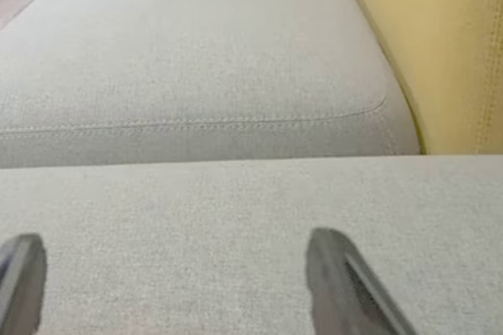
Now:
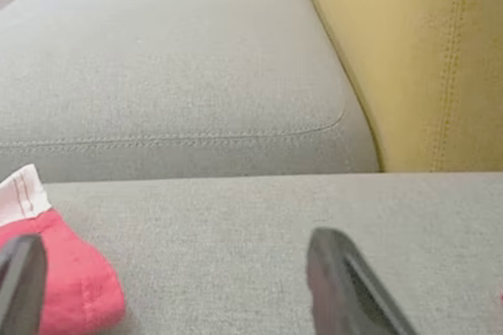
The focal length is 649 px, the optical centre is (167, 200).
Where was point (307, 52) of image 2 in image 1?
[347, 36]
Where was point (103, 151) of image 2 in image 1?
[149, 134]
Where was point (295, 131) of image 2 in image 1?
[338, 114]
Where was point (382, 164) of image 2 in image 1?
[424, 146]
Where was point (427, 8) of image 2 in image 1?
out of view
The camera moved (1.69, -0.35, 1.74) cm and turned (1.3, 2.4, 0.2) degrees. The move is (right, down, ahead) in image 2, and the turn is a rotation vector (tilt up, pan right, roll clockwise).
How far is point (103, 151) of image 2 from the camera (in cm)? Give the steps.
In image 1: (149, 134)
Lens distortion: small
Without the rotation = (149, 134) rotated by (-1.3, -2.4, -0.2) degrees = (122, 149)
Shift in x = 122 − 103 = 19 px
Pixels from centre = 122 − 167 = -45 px
Depth = (focal length × move right − pixels from centre × move ahead) / shift = (649 × 1.69 − (-45) × 1.74) / 19 = (1096.81 − (-78.3)) / 19 = 1175.11 / 19 = 61.8 cm
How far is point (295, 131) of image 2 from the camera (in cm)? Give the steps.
In image 1: (338, 114)
Lens distortion: small
Without the rotation = (338, 114) rotated by (-1.3, -2.4, -0.2) degrees = (309, 129)
Shift in x = 309 − 295 = 14 px
Pixels from centre = 309 − 167 = 142 px
Depth = (focal length × move right − pixels from centre × move ahead) / shift = (649 × 1.69 − 142 × 1.74) / 14 = (1096.81 − 247.08) / 14 = 849.73 / 14 = 60.7 cm
